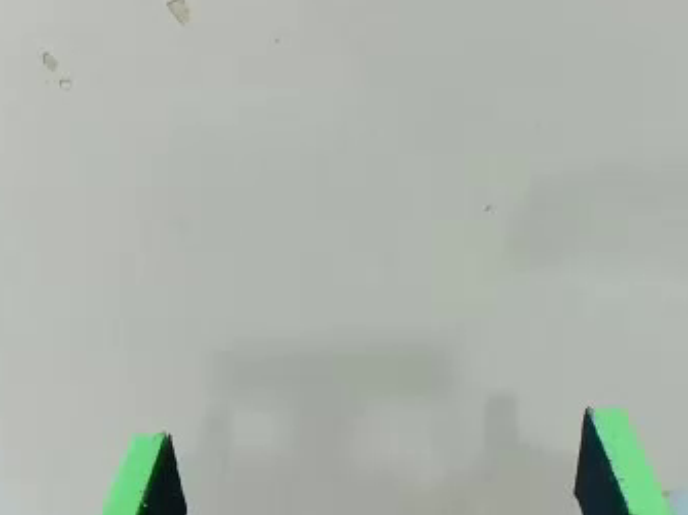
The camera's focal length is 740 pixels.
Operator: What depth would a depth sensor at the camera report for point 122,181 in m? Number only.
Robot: 0.259
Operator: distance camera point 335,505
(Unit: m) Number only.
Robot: 0.237
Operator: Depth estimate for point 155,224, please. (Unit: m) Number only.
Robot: 0.255
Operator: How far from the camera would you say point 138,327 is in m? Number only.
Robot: 0.253
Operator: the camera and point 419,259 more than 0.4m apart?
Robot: No.
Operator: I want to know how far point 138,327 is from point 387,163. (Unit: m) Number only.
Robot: 0.103
